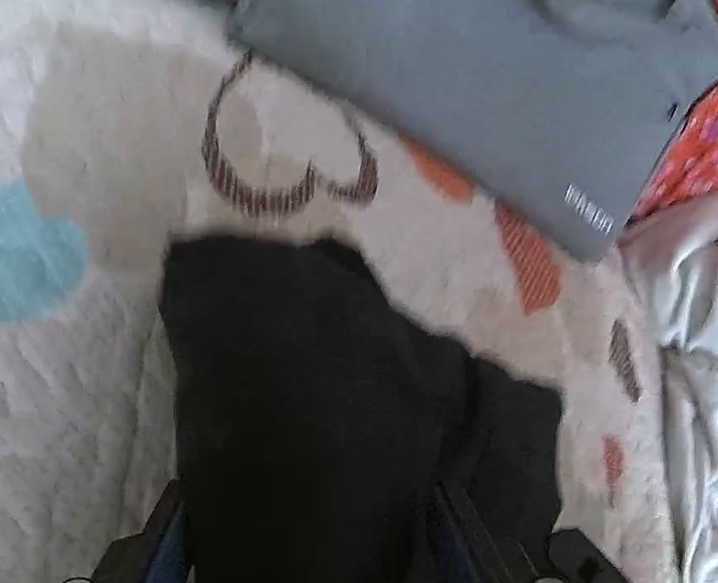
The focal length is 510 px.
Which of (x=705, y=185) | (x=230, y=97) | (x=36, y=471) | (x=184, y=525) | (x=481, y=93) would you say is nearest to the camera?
(x=184, y=525)

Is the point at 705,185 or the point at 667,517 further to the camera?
the point at 705,185

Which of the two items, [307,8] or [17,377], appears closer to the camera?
[17,377]

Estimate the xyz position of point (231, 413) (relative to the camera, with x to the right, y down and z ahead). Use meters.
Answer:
(-0.030, 0.029, 0.117)

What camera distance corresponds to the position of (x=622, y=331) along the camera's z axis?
0.464 m

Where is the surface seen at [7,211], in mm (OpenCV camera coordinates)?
(-124, -33, 151)

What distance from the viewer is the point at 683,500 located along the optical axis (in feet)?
1.401

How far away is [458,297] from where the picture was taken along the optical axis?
0.945 feet

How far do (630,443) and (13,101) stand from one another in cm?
49.8

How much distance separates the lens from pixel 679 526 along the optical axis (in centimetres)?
41.9

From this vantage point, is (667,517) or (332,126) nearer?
(332,126)

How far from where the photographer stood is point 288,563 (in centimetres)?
10.4

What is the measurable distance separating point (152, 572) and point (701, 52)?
0.515 metres

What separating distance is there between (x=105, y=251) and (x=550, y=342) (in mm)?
295

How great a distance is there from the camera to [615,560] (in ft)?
1.067

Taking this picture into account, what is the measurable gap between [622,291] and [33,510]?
0.555m

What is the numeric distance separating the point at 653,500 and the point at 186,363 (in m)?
0.470

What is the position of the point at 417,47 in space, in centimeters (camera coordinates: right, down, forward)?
(3.8, -15.0, 28.8)

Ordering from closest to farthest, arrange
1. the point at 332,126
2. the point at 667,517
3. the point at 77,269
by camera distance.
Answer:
the point at 77,269 < the point at 332,126 < the point at 667,517

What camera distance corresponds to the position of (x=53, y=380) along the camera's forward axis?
14.0 centimetres

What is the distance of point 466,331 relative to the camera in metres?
0.280

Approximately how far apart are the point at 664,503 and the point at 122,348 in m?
0.510

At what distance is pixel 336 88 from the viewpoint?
11.43 inches
